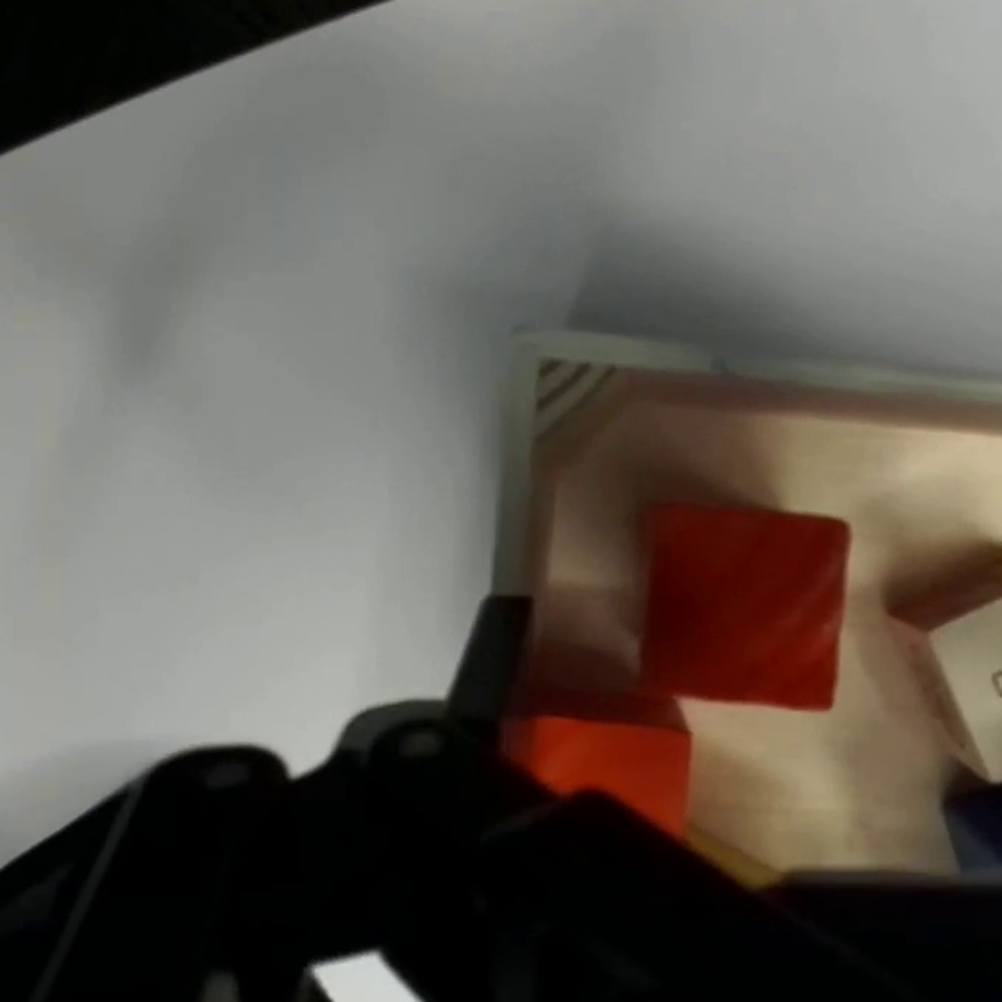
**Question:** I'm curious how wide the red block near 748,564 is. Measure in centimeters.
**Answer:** About 3.2 cm

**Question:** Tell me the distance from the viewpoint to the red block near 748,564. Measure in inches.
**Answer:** About 7.0 in

